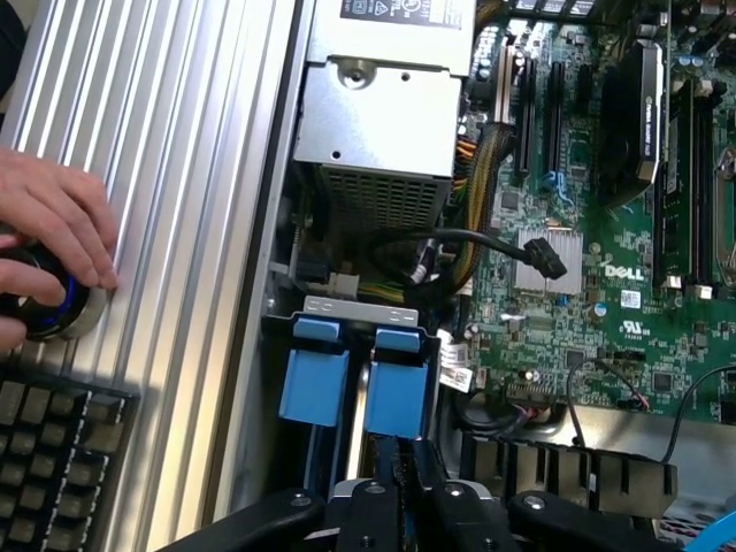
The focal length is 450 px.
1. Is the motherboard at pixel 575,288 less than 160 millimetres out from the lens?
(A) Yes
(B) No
B
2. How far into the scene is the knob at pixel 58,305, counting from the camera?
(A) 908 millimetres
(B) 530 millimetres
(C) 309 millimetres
C
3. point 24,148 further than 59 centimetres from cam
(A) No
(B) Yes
A
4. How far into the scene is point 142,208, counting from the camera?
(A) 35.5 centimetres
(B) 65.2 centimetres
A
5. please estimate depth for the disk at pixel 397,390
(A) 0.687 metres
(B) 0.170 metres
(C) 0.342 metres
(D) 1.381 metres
B
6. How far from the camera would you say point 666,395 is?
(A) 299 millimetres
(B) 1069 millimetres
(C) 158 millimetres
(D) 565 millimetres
A
